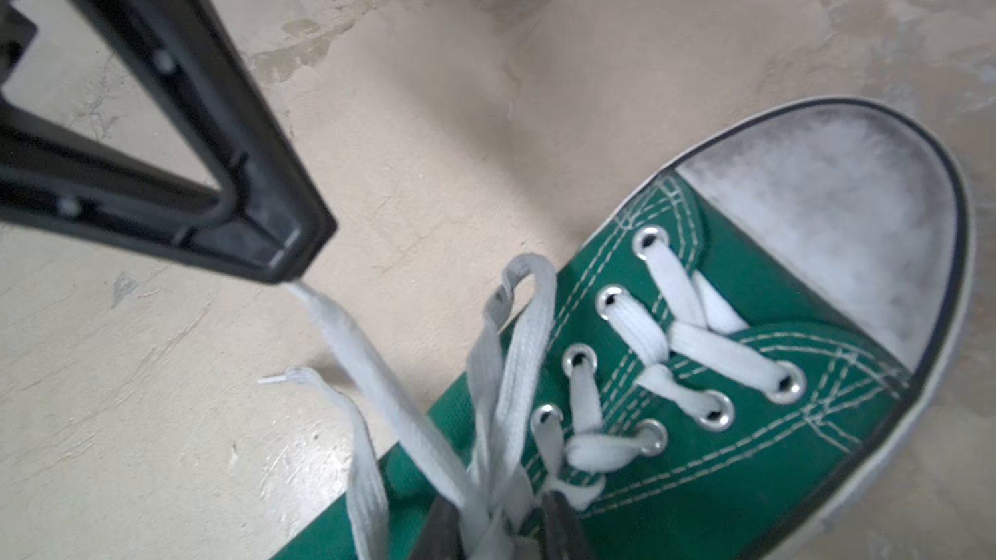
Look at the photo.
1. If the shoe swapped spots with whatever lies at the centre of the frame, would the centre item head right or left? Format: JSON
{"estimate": "right"}
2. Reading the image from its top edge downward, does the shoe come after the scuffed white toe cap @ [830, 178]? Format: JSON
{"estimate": "yes"}
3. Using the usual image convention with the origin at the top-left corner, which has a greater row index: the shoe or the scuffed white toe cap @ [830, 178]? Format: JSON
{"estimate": "the shoe"}
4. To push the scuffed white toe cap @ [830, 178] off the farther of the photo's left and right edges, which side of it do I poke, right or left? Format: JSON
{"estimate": "right"}
